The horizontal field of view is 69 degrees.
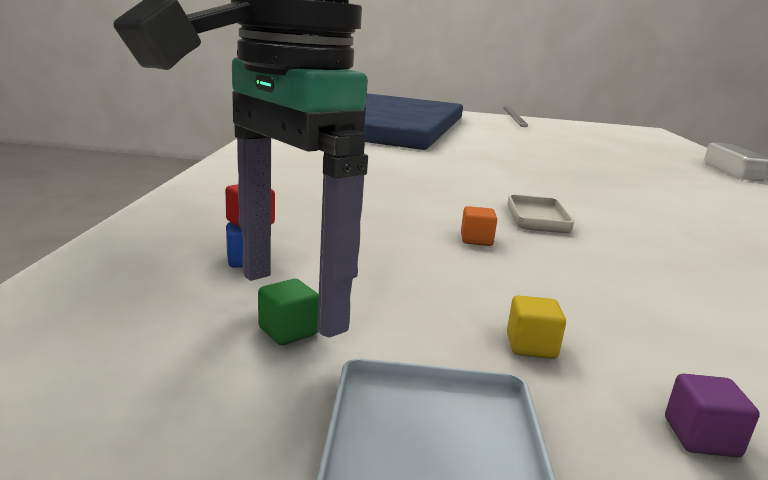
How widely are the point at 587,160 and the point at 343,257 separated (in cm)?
79.9

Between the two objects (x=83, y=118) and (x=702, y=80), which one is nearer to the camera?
(x=702, y=80)

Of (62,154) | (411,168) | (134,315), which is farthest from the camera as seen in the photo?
(62,154)

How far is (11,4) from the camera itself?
380.8 cm

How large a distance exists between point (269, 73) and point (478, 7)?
3694 mm

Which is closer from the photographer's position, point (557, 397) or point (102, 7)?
point (557, 397)

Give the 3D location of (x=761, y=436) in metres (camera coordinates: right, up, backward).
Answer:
(0.214, -0.111, -0.316)

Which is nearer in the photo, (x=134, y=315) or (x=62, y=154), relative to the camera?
(x=134, y=315)

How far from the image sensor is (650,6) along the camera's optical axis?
11.690ft

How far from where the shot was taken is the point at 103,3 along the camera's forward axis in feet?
12.362

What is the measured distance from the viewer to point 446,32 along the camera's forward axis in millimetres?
3696

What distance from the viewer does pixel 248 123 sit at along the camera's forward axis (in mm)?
327

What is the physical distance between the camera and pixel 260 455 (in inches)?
10.77

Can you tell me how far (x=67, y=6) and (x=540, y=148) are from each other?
3.926 meters

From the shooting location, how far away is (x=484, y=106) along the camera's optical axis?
151.64 inches

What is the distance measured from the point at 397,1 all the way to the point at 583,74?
1.329m

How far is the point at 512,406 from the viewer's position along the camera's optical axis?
32.0 centimetres

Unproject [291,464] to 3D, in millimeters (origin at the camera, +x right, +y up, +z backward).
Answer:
(-45, -109, -270)

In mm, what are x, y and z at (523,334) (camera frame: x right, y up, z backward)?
(92, -62, -367)

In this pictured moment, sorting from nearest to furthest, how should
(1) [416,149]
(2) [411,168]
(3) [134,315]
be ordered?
(3) [134,315] < (2) [411,168] < (1) [416,149]

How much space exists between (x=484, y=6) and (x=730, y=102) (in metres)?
1.776

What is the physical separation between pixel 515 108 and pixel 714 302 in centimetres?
355.4

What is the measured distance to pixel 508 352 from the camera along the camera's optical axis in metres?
0.379
